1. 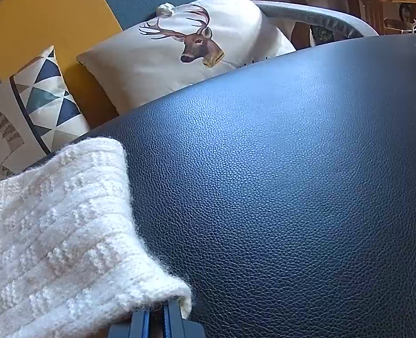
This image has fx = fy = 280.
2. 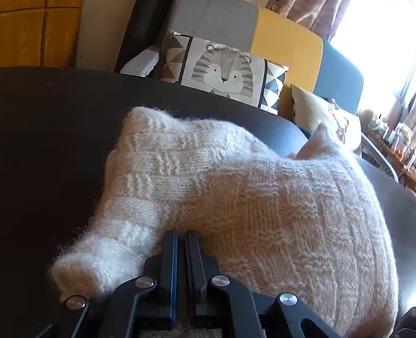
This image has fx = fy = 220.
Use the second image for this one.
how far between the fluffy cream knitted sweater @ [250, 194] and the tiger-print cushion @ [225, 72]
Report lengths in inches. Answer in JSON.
{"estimate_in": 30.6}
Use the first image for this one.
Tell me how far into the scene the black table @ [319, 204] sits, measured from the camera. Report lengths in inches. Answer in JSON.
{"estimate_in": 5.9}
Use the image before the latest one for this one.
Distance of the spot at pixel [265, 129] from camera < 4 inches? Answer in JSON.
{"estimate": false}
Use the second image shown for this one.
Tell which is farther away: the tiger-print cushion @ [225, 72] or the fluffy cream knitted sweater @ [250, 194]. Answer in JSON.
{"estimate": "tiger-print cushion"}
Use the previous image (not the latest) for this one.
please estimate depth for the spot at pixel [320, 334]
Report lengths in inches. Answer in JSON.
{"estimate_in": 3.8}
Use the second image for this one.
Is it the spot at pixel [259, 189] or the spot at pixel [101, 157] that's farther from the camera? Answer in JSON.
{"estimate": "spot at pixel [101, 157]"}
